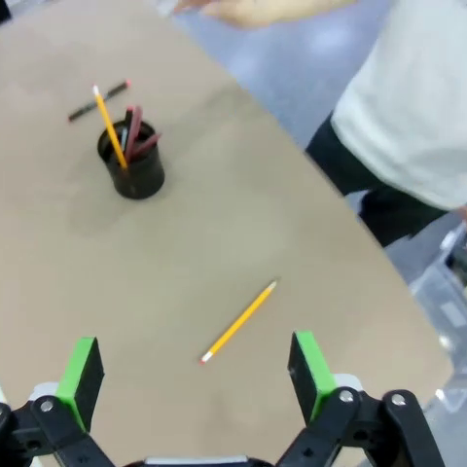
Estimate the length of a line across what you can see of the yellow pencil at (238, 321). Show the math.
Real size ≈ 15.4 cm
Edges: (201, 363), (277, 280)
Size in the image = sqrt((277 - 201)^2 + (363 - 280)^2) = 113 px
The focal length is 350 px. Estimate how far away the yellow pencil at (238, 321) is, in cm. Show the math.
Distance from the camera = focal length * real size / size in the image = 350 * 15.4 / 113 = 47.7 cm
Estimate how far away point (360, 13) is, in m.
2.093
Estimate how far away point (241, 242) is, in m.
0.504
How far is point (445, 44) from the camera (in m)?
0.330
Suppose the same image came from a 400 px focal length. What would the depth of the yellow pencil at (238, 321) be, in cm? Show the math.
Distance from the camera = focal length * real size / size in the image = 400 * 15.4 / 113 = 54.5 cm
